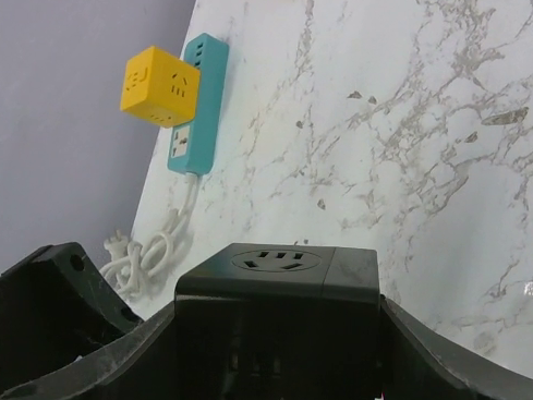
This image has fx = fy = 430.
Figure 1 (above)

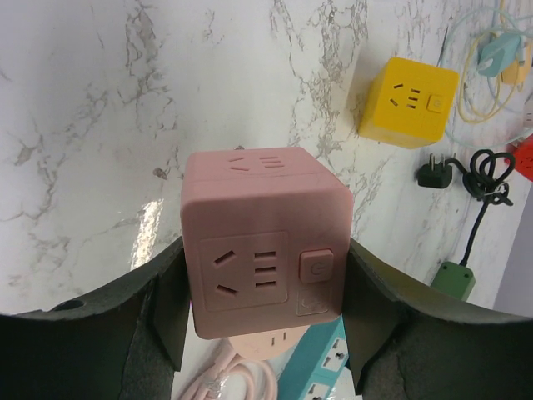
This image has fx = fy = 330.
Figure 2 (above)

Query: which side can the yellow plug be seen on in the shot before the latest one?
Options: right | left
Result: left
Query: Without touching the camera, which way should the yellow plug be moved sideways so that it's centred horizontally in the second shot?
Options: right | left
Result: left
